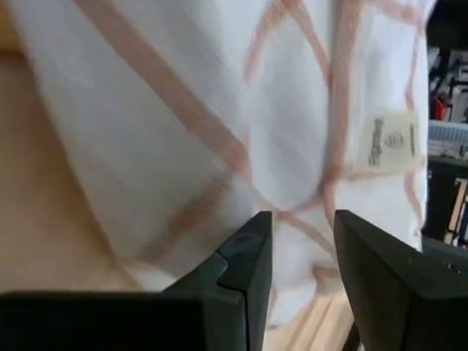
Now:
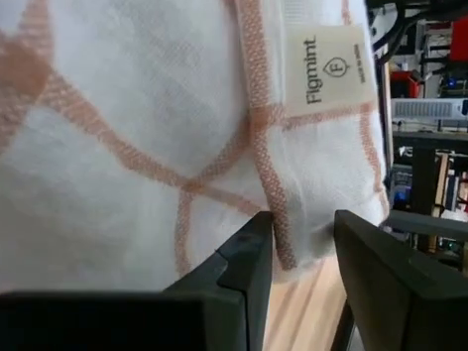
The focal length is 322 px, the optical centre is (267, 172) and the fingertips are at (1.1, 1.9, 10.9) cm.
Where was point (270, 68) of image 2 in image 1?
[348, 138]
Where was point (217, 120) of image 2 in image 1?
[312, 174]
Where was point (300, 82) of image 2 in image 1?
[367, 149]
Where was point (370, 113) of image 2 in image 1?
[416, 174]
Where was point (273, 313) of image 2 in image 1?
[295, 325]
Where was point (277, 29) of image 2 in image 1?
[358, 109]
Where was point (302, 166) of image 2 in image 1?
[359, 209]
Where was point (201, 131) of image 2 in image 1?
[301, 181]
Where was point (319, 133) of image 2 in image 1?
[375, 186]
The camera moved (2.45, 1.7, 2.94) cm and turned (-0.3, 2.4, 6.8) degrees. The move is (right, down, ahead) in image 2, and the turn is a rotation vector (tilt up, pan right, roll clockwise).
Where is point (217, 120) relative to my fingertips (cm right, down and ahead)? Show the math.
Match in image 1: (312, 174)
Lens distortion: small
Corrected for the turn = (312, 174) rotated by (0.3, -2.4, -6.8) degrees = (298, 168)
Disparity in x = 298 − 217 = 81 px
Pixels from centre = 298 − 267 = 31 px
Depth = (focal length × move right − pixels from centre × move ahead) / disparity = (322 × 2.45 − 31 × 2.94) / 81 = (788.9 − 91.14) / 81 = 697.76 / 81 = 8.6 cm
Right of the camera = (x − centre x) × depth / focal length = (217 − 267) × 8.6 / 322 = -1.3 cm
Down from the camera = (y − centre y) × depth / focal length = (120 − 172) × 8.6 / 322 = -1.4 cm
Offset = (right, down, depth) − fingertips = (-1.3, -1.4, 8.6) − (1.1, 1.9, 10.9) = (-2.4, -3.3, -2.3) cm
Between the fingers? no
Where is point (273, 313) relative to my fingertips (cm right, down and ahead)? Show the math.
Match in image 1: (295, 325)
Lens distortion: small
Corrected for the turn = (295, 325) rotated by (0.3, -2.4, -6.8) degrees = (299, 319)
Disparity in x = 299 − 273 = 26 px
Pixels from centre = 299 − 267 = 32 px
Depth = (focal length × move right − pixels from centre × move ahead) / disparity = (322 × 2.45 − 32 × 2.94) / 26 = (788.9 − 94.08) / 26 = 694.82 / 26 = 26.7 cm
Right of the camera = (x − centre x) × depth / focal length = (273 − 267) × 26.7 / 322 = 0.5 cm
Down from the camera = (y − centre y) × depth / focal length = (313 − 172) × 26.7 / 322 = 11.7 cm
Offset = (right, down, depth) − fingertips = (0.5, 11.7, 26.7) − (1.1, 1.9, 10.9) = (-0.6, 9.8, 15.8) cm
Between the fingers? no
